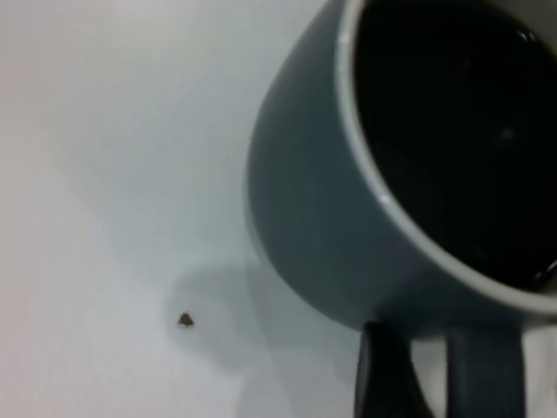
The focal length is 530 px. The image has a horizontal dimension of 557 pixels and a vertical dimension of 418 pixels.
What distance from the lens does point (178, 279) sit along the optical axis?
0.563 feet

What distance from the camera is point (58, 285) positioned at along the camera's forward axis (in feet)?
0.542

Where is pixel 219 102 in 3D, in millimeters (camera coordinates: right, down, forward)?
(-19, -38, 183)

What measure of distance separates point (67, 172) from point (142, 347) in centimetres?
6.1

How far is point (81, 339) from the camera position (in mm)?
164

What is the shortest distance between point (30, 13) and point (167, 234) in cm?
8.6

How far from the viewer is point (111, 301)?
0.167m

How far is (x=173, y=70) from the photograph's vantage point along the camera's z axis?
7.16 inches

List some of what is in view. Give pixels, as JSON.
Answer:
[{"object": "handle", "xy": [485, 374]}, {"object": "cup", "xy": [322, 218]}]

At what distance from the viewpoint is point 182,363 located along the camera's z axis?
0.168 meters

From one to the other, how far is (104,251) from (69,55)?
6.6 centimetres

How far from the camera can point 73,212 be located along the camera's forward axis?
17.0 cm

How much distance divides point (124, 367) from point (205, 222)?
0.052 metres

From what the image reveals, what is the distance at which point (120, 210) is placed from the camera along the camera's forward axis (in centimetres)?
17.2

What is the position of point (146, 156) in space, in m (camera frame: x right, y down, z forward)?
(-0.042, -0.019, 0.176)
